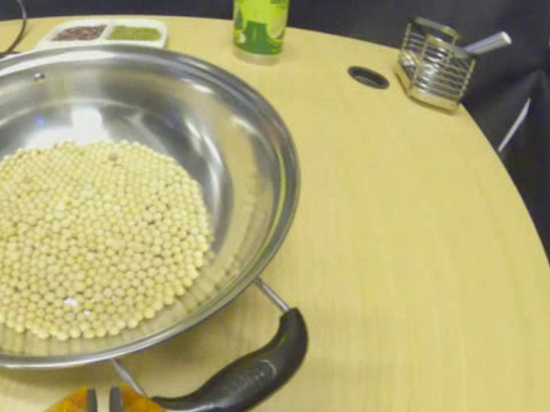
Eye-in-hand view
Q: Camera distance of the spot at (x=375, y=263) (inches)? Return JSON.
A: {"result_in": 11.1}
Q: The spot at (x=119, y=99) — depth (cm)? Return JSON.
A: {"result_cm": 29.4}
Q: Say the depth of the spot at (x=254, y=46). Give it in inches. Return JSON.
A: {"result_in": 17.9}
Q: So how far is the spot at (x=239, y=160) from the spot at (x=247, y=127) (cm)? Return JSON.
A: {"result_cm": 2.6}
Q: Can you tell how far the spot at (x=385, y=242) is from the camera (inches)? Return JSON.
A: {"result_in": 11.8}
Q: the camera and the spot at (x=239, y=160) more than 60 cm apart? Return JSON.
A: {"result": false}
